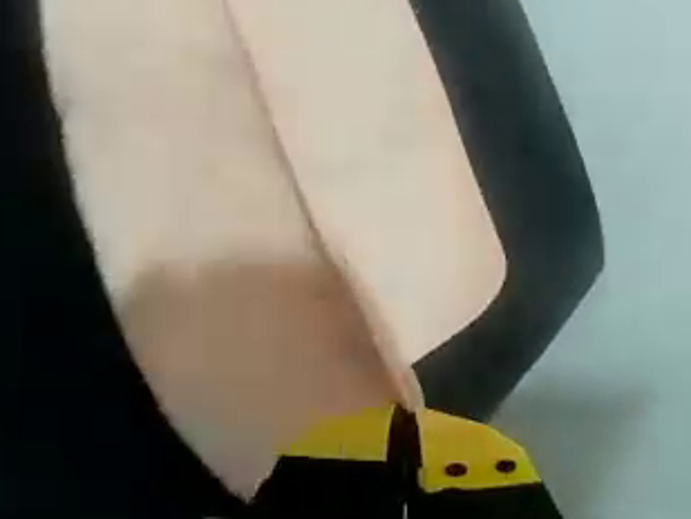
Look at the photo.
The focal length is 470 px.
From the lens, pixel (669,247) is about 16.7 inches away.
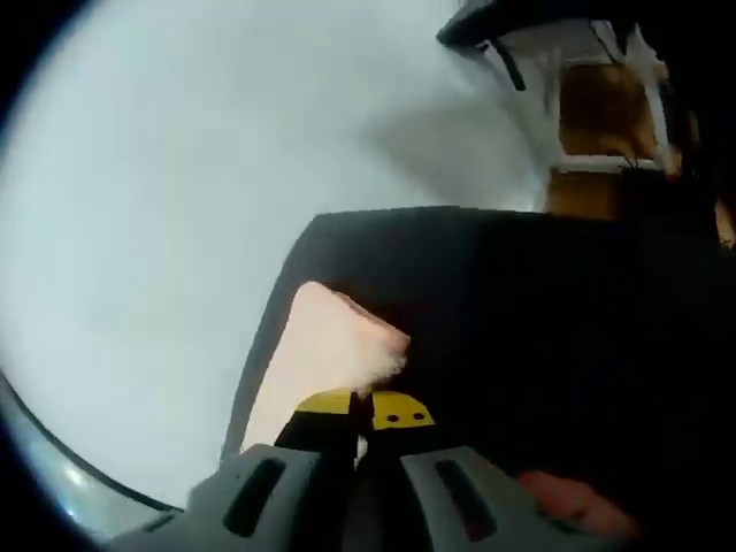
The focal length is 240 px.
From the lens, pixel (207,153) is about 13.0 inches away.
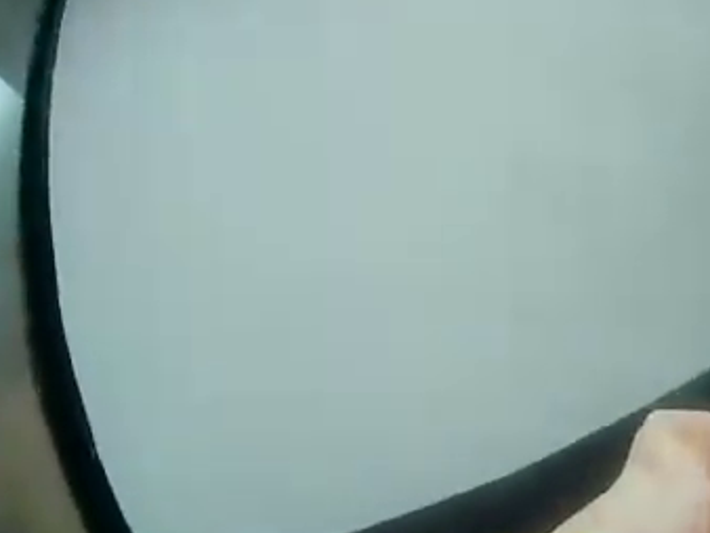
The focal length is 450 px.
From the lens, pixel (400,508) is about 23.9 inches away.
